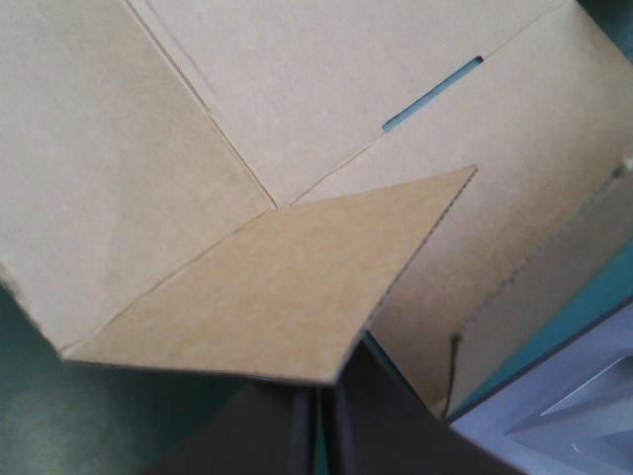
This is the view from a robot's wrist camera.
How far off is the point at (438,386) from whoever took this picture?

Roughly 195 mm.

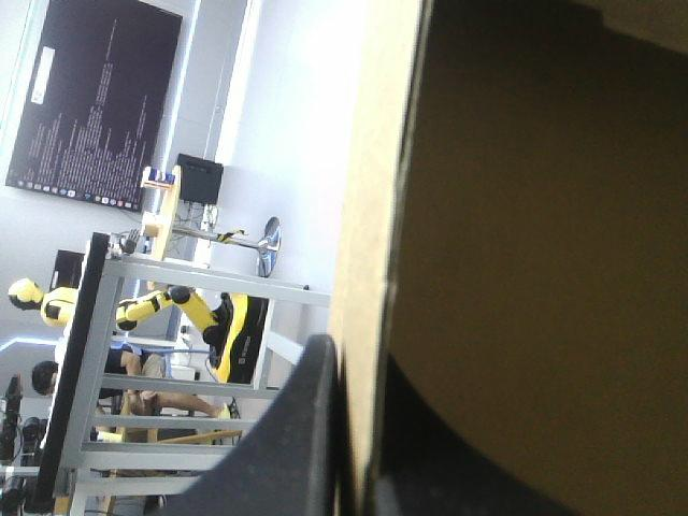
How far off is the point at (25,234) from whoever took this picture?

Roughly 4668 mm.

